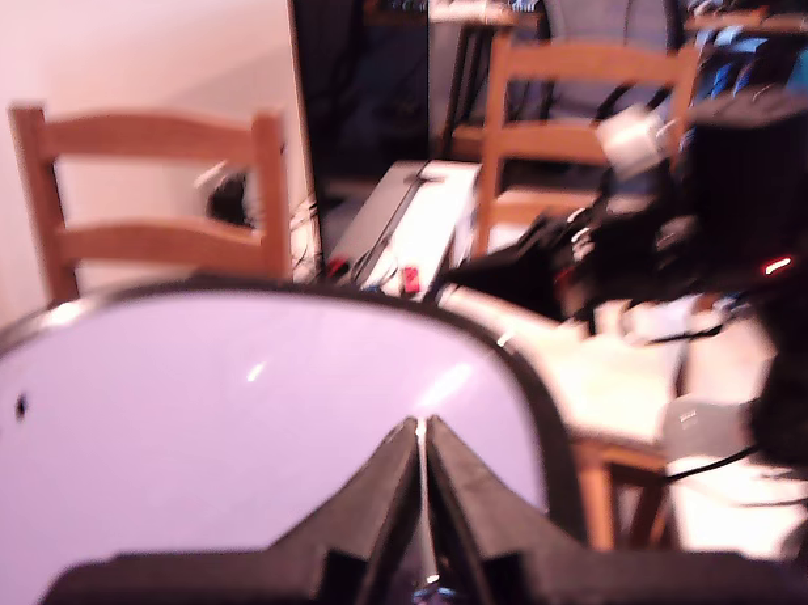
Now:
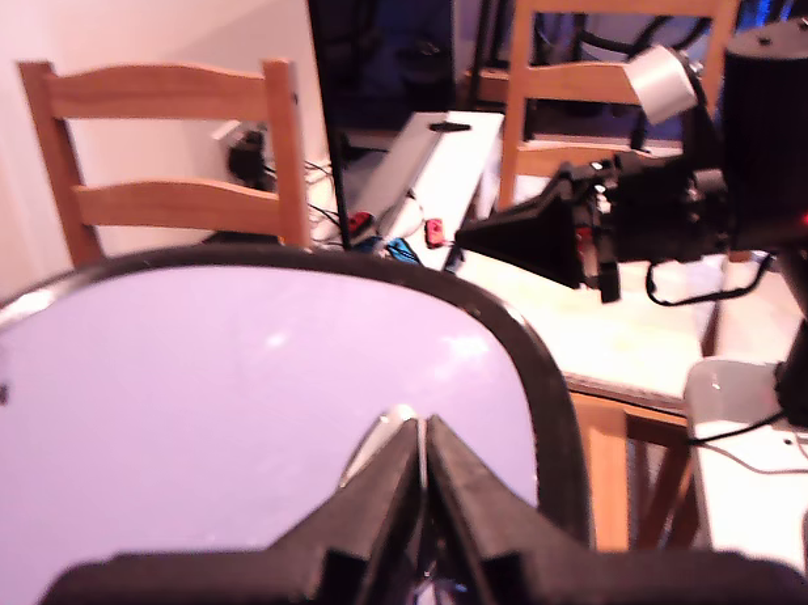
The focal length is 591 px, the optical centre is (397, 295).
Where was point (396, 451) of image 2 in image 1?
on the gripper
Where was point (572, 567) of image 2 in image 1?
on the gripper
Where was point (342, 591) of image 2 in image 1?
on the gripper
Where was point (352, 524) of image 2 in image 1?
on the gripper
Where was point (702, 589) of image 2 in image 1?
on the gripper
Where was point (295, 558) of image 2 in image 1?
on the gripper
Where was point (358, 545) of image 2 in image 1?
on the gripper
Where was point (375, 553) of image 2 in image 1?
on the gripper
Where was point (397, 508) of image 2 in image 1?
on the gripper
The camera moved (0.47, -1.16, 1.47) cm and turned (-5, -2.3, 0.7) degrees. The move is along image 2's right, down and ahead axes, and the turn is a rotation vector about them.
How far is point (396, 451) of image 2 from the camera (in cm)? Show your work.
In image 1: it moves with the camera, so can't triangulate
Depth by eye ≈ 11.1 cm
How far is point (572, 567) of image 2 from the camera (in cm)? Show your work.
In image 1: it moves with the camera, so can't triangulate
Depth by eye ≈ 5.5 cm
